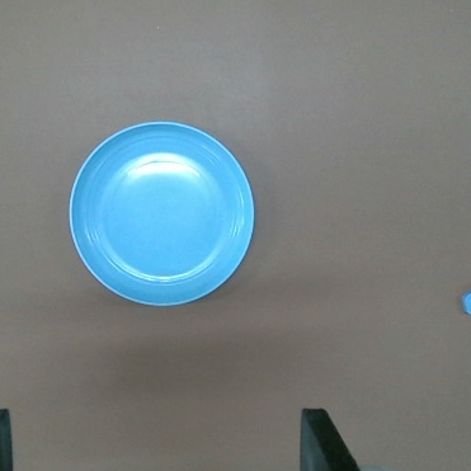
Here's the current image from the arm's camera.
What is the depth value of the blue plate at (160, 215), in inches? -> 21.5
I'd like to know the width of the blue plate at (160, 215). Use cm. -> 19.9
